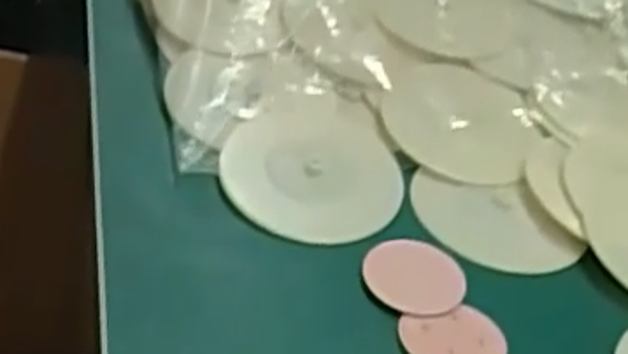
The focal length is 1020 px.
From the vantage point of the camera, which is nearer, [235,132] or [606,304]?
[606,304]

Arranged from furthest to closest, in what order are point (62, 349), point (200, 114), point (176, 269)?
point (62, 349) > point (200, 114) > point (176, 269)

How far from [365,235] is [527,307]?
76 millimetres

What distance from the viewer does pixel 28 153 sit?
856 millimetres

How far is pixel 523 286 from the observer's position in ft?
1.452

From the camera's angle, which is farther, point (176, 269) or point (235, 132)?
point (235, 132)

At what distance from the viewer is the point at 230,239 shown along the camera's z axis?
44.6cm

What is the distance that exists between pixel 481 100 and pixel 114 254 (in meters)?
0.206

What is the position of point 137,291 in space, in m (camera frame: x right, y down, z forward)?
(-0.072, 0.047, 0.415)

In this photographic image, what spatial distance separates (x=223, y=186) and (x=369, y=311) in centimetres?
9.7

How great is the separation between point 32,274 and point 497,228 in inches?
24.33

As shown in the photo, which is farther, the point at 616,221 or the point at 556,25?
the point at 556,25

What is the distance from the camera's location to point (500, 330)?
419 mm

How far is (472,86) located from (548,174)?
2.60 inches

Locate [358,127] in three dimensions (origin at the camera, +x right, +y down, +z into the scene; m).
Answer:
(0.022, -0.025, 0.502)

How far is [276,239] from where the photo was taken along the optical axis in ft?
1.462

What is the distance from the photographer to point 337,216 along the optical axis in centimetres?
45.8

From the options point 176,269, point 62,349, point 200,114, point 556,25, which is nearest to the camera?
point 176,269

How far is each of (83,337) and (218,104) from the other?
2.002 feet

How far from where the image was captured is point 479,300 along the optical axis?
42.9 centimetres

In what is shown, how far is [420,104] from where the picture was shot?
1.685ft

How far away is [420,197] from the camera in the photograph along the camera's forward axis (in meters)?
0.485

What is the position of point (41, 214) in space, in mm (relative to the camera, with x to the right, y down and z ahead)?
(-244, 34, 912)
